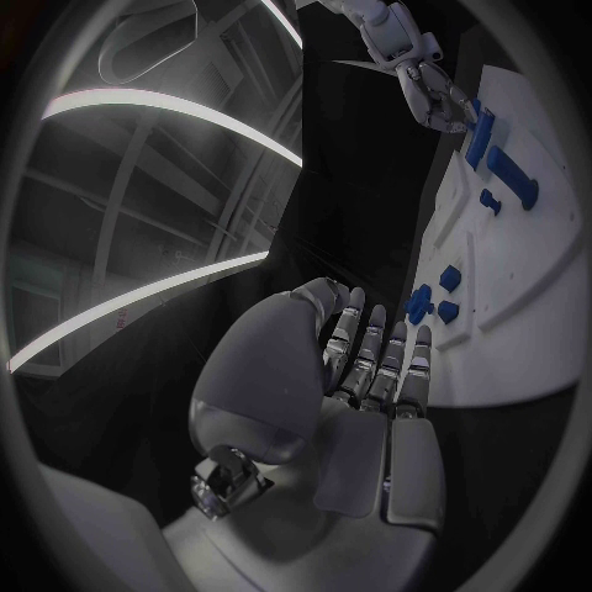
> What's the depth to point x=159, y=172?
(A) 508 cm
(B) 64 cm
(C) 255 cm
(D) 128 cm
D
